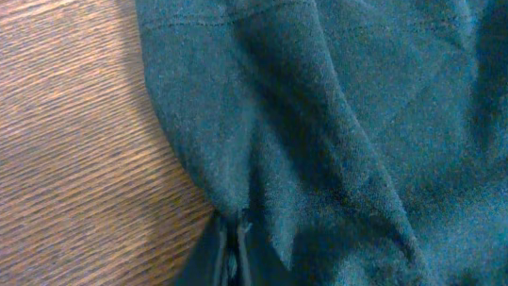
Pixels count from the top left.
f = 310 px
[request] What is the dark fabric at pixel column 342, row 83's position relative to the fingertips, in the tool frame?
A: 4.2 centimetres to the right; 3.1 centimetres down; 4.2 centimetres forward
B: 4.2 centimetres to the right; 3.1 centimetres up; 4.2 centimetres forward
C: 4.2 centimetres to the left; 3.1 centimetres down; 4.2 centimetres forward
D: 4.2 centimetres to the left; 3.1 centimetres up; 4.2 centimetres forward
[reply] B
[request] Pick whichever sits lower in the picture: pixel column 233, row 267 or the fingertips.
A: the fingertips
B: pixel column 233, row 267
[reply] B
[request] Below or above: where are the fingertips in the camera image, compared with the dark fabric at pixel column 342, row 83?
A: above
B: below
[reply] B
